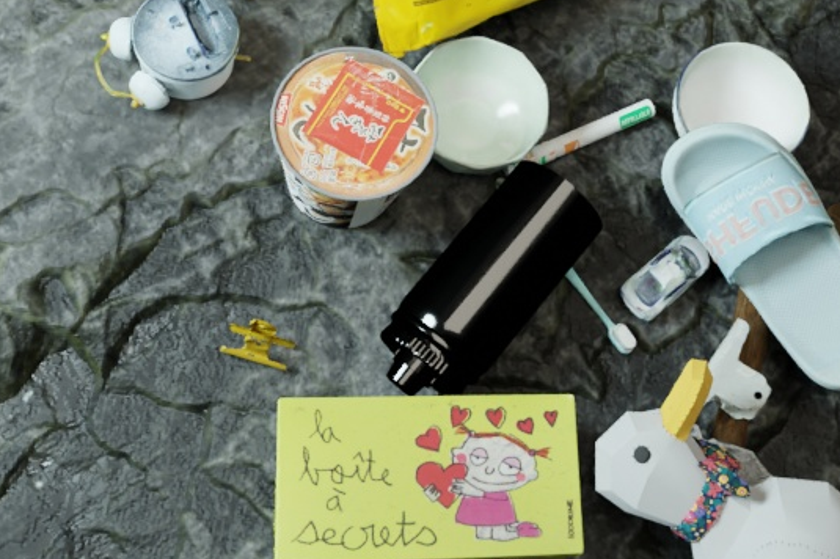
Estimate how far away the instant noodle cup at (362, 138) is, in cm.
112.2
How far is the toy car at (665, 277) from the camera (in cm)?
119.8
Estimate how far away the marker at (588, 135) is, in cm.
123.2
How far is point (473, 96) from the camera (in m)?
1.163
